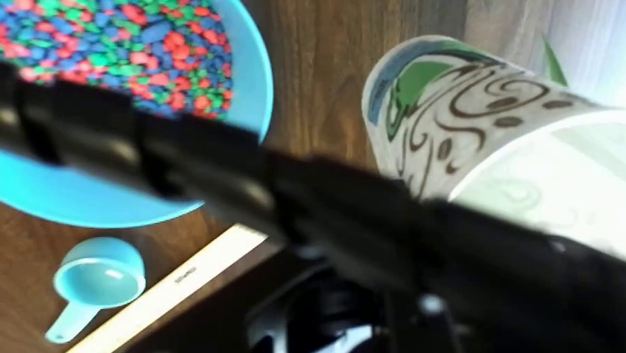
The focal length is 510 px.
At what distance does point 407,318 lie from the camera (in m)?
0.091

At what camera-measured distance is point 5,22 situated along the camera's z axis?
253 millimetres

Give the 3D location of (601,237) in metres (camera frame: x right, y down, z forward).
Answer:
(0.084, 0.018, 0.150)

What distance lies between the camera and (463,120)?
143 mm

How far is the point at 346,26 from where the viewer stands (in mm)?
337

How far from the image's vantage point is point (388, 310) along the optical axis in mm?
93

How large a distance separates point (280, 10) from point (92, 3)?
114mm

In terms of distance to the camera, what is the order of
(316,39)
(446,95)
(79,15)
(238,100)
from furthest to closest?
(316,39) → (238,100) → (79,15) → (446,95)

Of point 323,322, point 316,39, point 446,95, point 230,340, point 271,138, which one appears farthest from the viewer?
point 271,138

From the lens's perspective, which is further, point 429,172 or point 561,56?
point 561,56

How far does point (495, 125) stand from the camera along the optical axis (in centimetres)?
13.3

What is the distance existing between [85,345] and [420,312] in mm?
454

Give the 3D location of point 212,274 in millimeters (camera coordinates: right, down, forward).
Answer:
(-88, 85, 447)

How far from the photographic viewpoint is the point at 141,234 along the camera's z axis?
1.337 feet

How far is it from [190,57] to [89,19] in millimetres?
54

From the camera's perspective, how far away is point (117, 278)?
40.5 centimetres

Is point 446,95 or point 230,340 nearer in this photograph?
point 230,340

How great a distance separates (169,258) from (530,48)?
33.3 centimetres

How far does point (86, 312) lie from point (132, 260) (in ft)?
0.241

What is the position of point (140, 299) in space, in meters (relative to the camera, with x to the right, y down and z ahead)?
(-0.150, 0.107, 0.445)

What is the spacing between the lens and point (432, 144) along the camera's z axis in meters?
0.147

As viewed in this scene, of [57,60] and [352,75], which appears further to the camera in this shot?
[352,75]

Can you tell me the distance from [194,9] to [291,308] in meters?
0.211
